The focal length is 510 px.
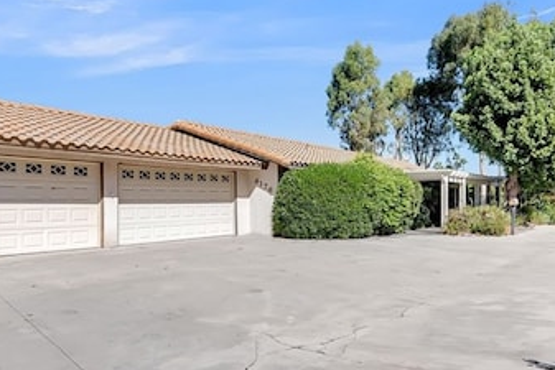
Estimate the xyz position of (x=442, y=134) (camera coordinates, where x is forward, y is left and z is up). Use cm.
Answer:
(4097, -1323, 408)

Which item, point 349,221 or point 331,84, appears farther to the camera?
point 331,84

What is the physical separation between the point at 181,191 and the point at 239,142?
415 cm

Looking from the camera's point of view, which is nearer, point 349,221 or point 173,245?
point 173,245

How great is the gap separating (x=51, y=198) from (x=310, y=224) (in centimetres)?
880

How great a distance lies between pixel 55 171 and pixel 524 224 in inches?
897

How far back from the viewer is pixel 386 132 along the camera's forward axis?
38.9 meters

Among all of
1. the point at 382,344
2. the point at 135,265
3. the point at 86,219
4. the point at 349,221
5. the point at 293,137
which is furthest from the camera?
the point at 293,137

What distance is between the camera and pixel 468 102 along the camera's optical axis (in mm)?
24350

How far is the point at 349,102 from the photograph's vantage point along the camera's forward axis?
124ft

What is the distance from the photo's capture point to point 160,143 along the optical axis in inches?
669

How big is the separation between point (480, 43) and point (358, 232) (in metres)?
20.5

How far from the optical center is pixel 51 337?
578 centimetres

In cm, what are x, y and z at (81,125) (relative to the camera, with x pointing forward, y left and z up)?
(1583, 616, 185)

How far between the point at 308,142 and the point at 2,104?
16.7 metres

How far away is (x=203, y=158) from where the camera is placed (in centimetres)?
1688

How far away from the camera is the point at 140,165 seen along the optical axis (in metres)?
15.5

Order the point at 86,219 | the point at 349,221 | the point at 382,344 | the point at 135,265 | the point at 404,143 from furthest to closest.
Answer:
the point at 404,143
the point at 349,221
the point at 86,219
the point at 135,265
the point at 382,344

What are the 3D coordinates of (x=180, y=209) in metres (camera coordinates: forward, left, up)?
(16.98, 3.29, -0.84)

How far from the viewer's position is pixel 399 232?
2124 cm

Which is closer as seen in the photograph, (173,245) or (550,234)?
(173,245)

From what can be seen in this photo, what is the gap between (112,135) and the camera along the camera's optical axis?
15.6m

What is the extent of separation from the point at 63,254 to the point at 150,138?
582 centimetres
